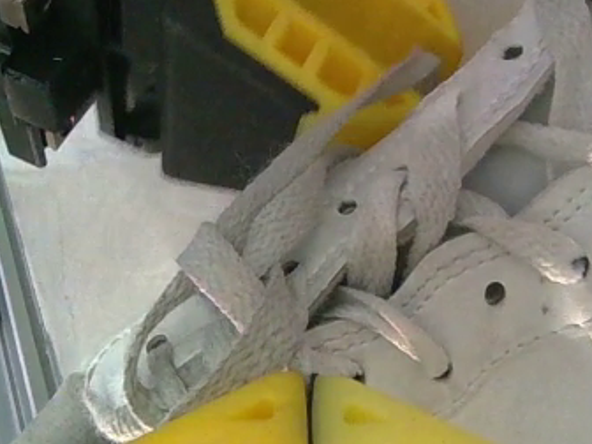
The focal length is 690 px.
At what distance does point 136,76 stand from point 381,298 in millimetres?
83

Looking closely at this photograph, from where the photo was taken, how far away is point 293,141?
0.132m

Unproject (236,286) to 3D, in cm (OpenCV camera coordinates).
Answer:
(-0.9, 1.0, 11.1)

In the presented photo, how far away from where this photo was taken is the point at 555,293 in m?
0.108

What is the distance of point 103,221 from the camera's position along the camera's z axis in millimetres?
334

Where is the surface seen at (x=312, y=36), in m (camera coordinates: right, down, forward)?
(0.004, -0.040, 0.147)

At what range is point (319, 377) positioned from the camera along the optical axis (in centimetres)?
9.2

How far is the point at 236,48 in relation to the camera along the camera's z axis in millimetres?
137

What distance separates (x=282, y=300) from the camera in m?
0.111

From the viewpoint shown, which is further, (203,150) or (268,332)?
(203,150)

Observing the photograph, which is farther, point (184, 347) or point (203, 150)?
point (203, 150)

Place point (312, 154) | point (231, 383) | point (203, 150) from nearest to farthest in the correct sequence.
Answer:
point (231, 383), point (312, 154), point (203, 150)

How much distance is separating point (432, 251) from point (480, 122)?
0.022 meters

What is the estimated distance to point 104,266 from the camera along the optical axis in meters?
0.328

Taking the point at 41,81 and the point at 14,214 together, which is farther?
the point at 14,214

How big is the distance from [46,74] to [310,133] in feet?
0.200

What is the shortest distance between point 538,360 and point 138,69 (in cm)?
10.2

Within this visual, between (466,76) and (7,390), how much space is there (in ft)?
1.110

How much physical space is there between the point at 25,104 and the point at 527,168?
0.110 meters

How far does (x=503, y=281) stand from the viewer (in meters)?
0.109

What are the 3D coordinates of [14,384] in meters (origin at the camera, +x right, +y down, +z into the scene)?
(-0.149, 0.086, 0.377)

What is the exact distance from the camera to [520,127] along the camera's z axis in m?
0.108

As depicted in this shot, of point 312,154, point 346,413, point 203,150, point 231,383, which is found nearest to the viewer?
point 346,413
